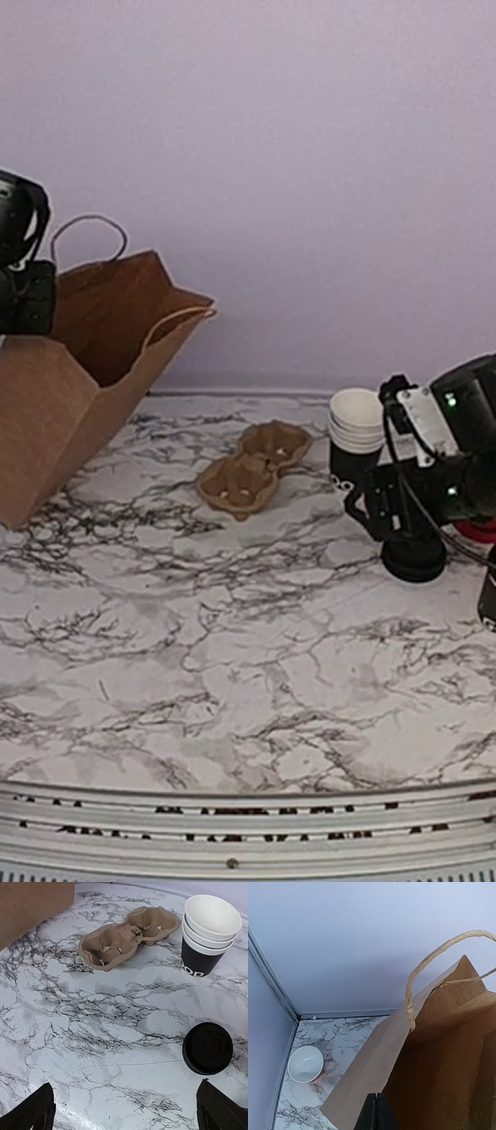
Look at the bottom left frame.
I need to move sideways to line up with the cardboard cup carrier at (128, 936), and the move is 1.0 centimeters right.
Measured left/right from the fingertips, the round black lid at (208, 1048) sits 13.2 centimeters right.
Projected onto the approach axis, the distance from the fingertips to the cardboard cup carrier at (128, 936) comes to 29.6 centimeters.
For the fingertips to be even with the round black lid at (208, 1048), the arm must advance 13.5 centimeters.
